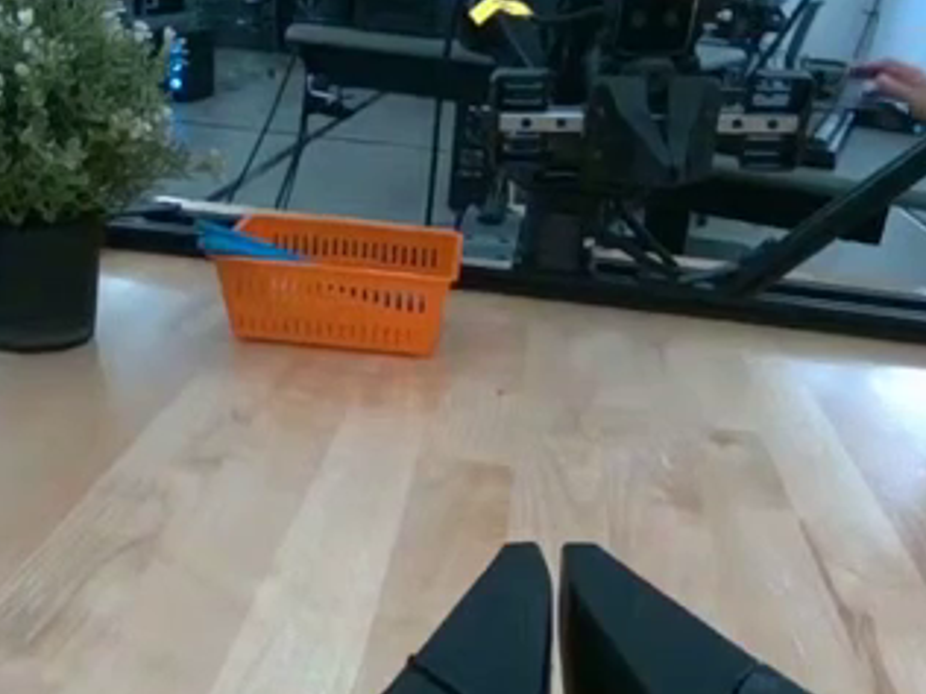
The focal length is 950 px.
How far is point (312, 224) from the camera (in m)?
0.676
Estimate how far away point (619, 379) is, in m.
0.611
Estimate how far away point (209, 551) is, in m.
0.395
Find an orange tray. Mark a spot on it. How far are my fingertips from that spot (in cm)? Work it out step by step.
Where the fingertips would meet: pixel (558, 593), depth: about 11.0 cm
Orange tray: pixel (356, 300), depth: about 58.5 cm
Ahead = object depth - fingertip depth = 58.5 - 11.0 = 47.5 cm
Right of the fingertips: about -8.0 cm
Down from the fingertips: about -9.7 cm
Straight-line distance = sqrt(ahead^2 + right^2 + down^2) = sqrt(47.5^2 + (-8.0)^2 + (-9.7)^2) = 49.1 cm
